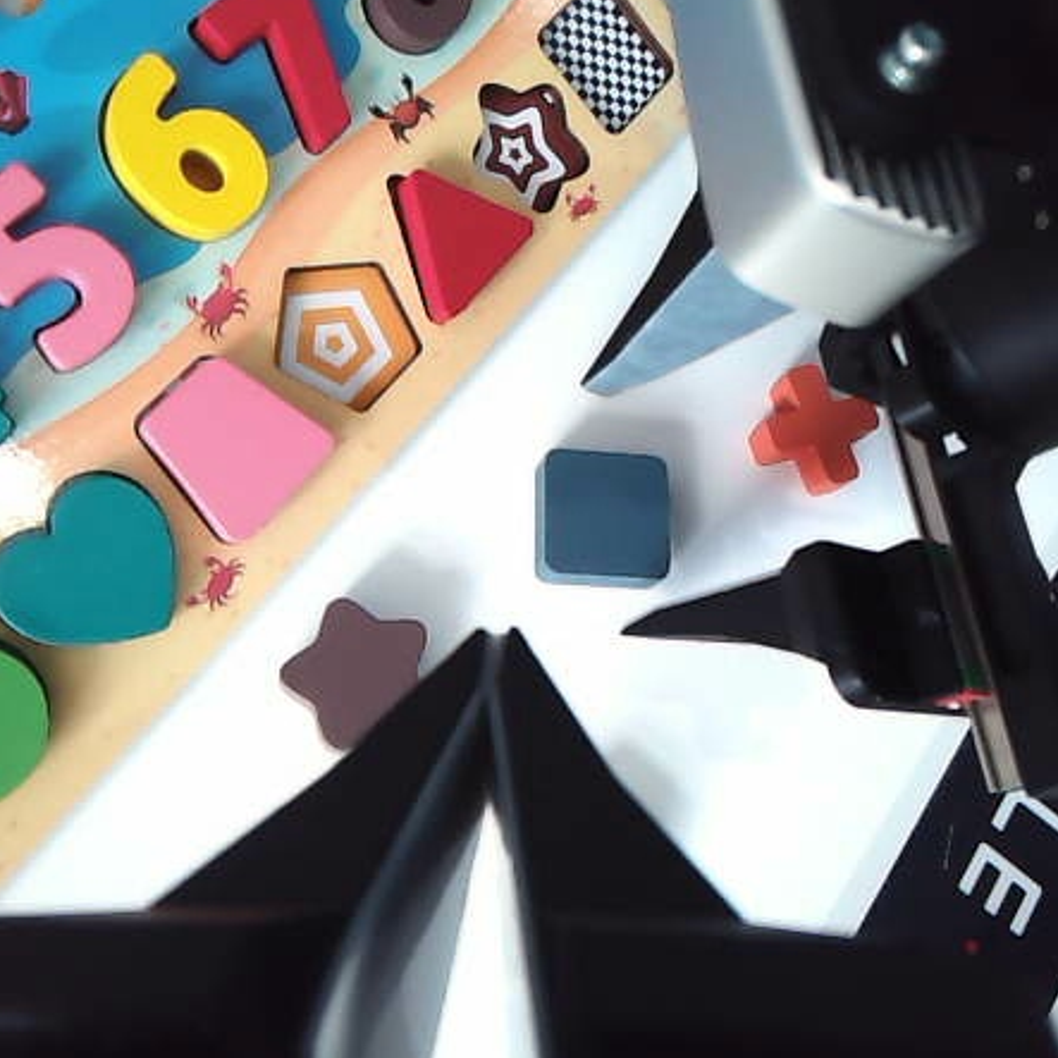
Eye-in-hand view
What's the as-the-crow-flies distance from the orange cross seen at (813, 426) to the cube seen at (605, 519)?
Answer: 2.6 in
